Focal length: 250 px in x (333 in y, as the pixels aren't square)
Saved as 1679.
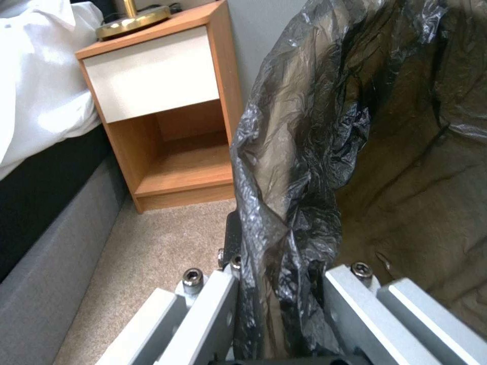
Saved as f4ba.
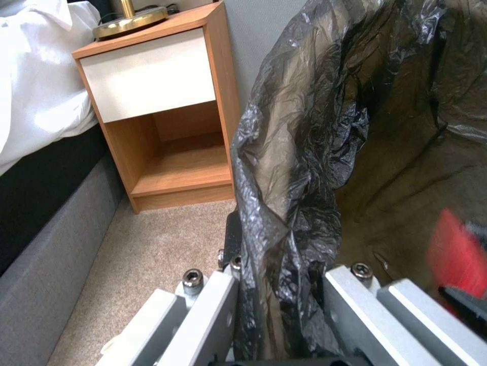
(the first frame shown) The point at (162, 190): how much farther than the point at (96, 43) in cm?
13.0 cm
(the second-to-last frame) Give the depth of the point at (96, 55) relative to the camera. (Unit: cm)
61.8 cm
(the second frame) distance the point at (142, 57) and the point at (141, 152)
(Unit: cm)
32.3 cm
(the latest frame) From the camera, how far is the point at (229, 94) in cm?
76.0 cm
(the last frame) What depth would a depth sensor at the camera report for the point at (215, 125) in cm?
98.7 cm
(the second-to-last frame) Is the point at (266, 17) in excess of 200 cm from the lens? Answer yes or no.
no
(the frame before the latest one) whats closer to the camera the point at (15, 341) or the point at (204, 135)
the point at (15, 341)
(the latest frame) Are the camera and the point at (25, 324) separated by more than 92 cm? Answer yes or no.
no
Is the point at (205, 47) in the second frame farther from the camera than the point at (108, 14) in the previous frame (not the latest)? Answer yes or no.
no
